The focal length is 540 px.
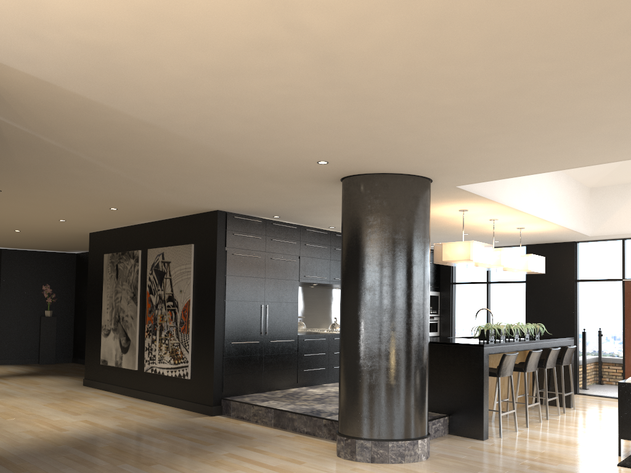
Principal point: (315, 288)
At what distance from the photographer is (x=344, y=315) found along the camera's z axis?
529 cm

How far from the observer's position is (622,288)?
9311 mm

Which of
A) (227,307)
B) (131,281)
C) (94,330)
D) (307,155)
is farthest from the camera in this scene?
(94,330)

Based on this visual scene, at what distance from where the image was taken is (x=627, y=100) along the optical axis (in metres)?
3.31

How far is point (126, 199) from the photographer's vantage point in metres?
6.70

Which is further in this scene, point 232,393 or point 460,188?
point 232,393

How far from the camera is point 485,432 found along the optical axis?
6095mm

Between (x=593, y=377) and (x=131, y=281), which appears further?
(x=593, y=377)

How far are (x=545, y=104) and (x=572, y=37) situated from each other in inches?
34.0

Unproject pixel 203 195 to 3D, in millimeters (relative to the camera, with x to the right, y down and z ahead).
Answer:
(-1308, -1089, 6362)

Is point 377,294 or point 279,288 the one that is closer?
point 377,294

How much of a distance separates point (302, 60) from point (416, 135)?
4.71 ft

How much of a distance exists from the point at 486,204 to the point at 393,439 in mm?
3144

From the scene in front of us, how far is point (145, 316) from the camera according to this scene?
8.37 m

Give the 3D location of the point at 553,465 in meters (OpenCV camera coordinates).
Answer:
(2.24, 1.66, 5.10)

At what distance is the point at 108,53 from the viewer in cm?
283

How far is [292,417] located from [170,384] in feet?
7.64

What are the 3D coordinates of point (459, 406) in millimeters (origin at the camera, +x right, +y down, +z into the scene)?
(1656, 1361, 6260)

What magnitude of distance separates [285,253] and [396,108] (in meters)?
4.79

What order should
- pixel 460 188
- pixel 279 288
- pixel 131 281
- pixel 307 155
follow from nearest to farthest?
pixel 307 155 → pixel 460 188 → pixel 279 288 → pixel 131 281

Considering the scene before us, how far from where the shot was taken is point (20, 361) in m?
12.9

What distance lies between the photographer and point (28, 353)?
13023 mm

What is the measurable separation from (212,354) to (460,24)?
18.2ft
